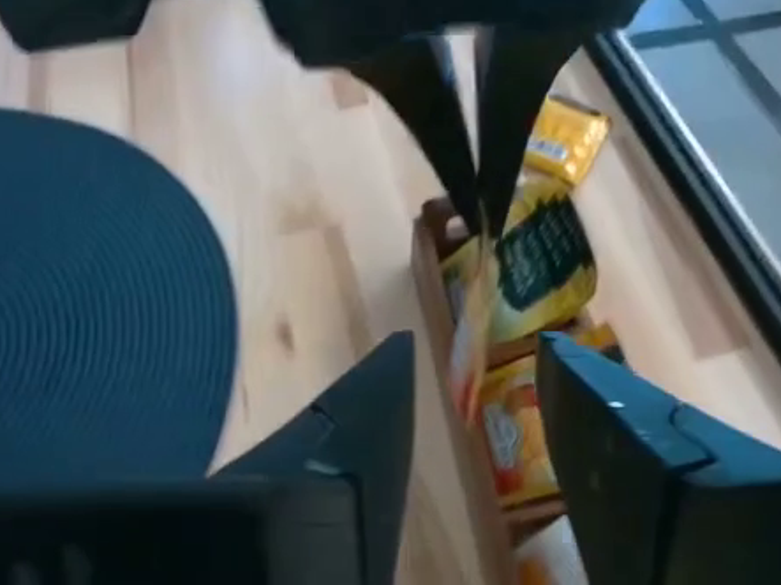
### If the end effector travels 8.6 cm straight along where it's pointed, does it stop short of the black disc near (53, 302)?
Yes

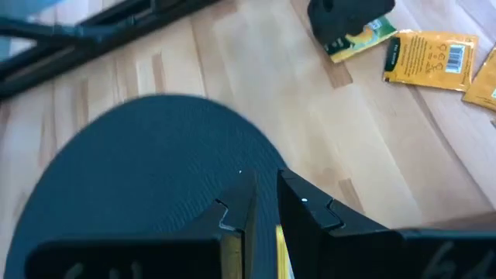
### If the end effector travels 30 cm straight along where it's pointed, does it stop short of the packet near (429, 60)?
No

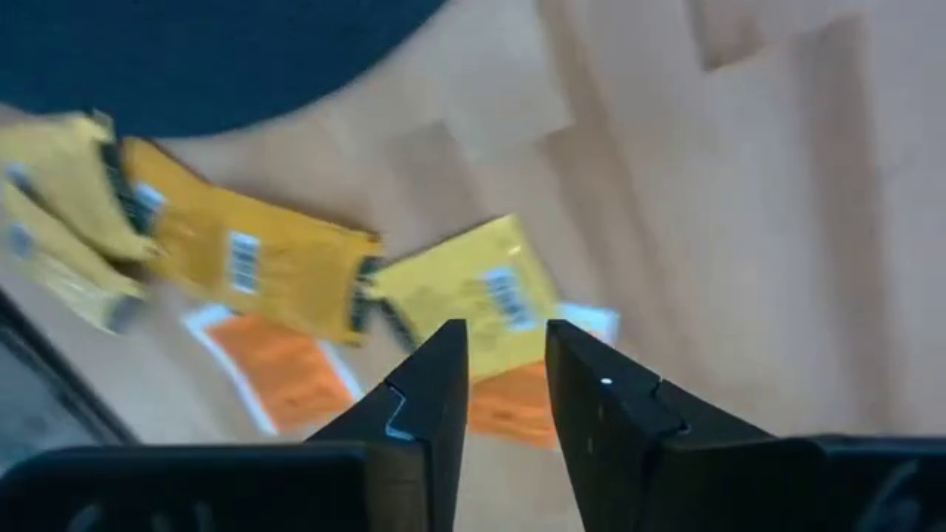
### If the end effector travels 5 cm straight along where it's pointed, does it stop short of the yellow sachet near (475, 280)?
Yes

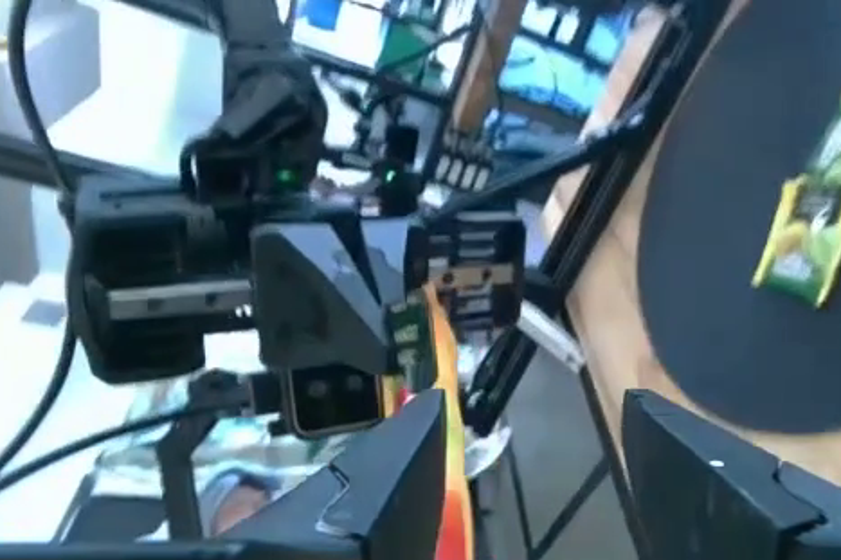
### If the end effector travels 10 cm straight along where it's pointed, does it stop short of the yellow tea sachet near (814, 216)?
Yes

